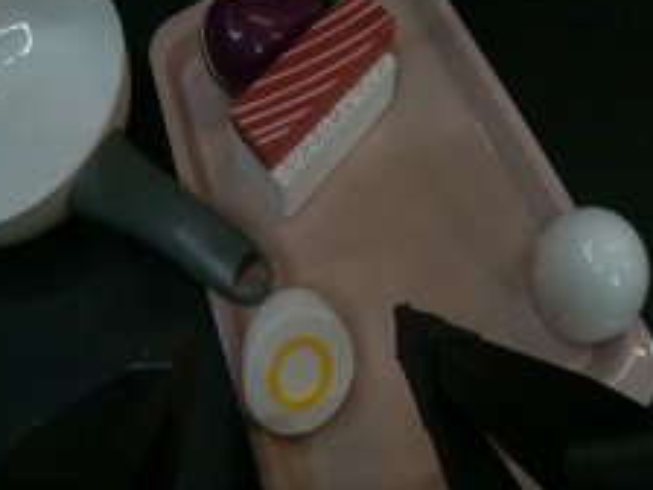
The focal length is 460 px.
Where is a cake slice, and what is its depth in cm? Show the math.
Position in the image: (310, 71)
Edge pixels: (261, 162), (390, 15)
Size in the image = √((390 − 261)² + (162 − 15)²) = 196 px
Physical size ≈ 7.5 cm
Distance = focal length × physical size ÷ size in the image = 460 × 7.5 ÷ 196 = 17.6 cm
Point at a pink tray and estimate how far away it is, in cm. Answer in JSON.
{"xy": [470, 196], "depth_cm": 19.8}
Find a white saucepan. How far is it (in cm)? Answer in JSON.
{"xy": [18, 94], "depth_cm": 22.6}
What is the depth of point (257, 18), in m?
0.20
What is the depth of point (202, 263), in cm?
16.7
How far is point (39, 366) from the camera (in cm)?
18.6
